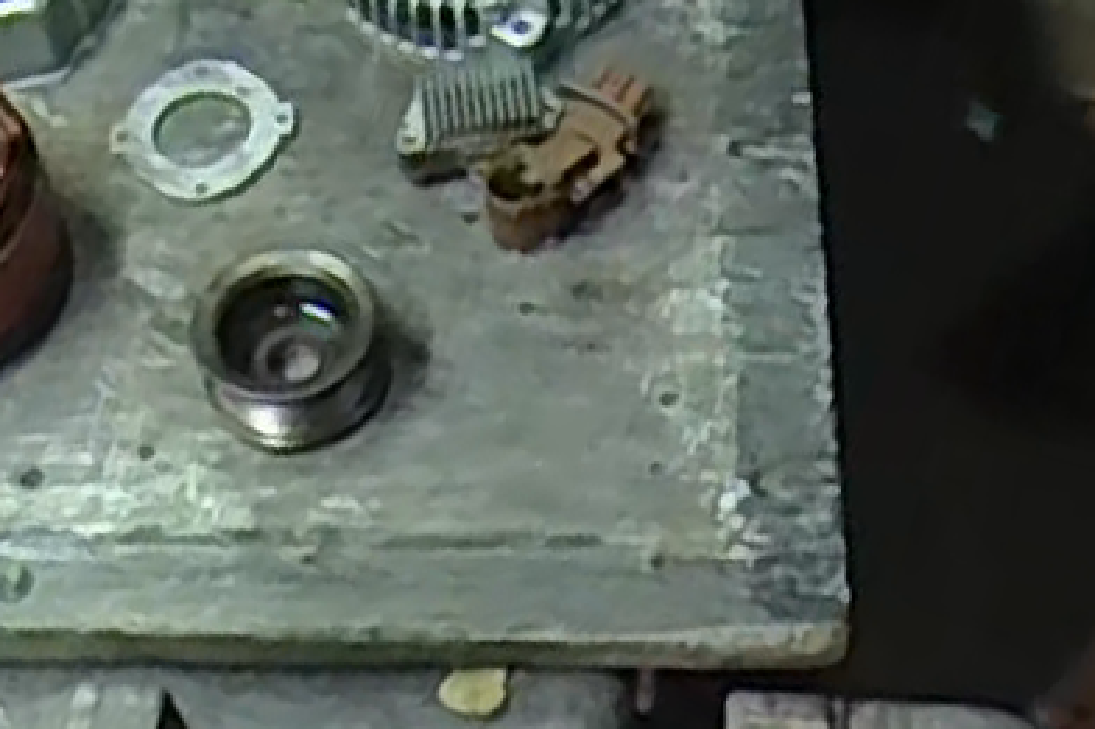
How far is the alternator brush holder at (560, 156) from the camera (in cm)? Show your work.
Edges: (492, 237), (647, 83)
Physical size ≈ 7.6 cm
Size in pixels = √((647 − 492)² + (237 − 83)²) = 218 px
Focal length ≈ 1910 px
Depth = focal length × physical size / size in pixels = 1910 × 7.6 / 218 = 66.6 cm
